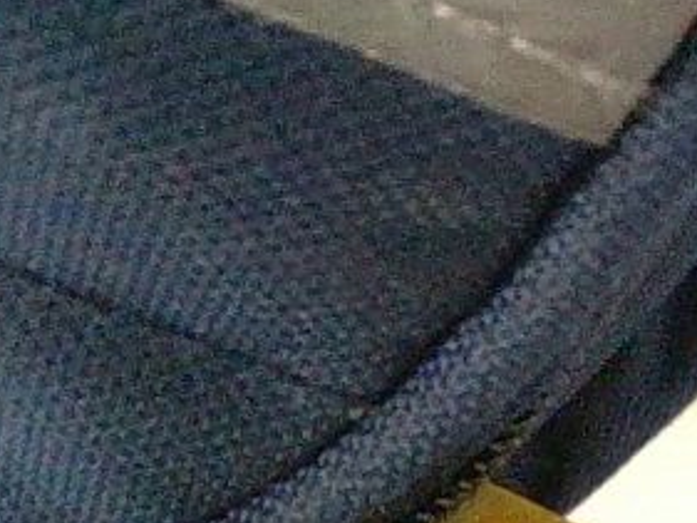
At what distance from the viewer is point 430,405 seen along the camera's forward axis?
2.36 inches

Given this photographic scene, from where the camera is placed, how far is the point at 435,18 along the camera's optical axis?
0.053m

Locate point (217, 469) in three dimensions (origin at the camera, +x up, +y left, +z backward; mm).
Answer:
(-13, 8, -62)

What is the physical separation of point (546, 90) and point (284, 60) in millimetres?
15

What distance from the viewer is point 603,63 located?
0.053 metres

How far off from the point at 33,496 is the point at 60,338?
0.010 m

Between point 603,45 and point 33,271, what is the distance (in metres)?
0.036

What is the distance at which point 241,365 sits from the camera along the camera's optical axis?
0.203ft

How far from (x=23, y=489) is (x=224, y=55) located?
3.0 centimetres

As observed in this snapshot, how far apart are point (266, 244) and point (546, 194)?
1.7 cm

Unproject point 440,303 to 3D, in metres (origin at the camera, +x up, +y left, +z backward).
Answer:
(-0.003, -0.006, -0.061)

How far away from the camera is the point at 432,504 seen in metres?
0.065

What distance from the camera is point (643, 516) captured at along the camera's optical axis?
15.1 cm

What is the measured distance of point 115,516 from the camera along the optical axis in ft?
0.205

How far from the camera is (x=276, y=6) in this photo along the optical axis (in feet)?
0.173

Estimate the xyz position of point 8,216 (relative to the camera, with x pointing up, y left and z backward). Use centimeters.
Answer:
(0.3, 2.0, -5.8)

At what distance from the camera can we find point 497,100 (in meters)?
0.055
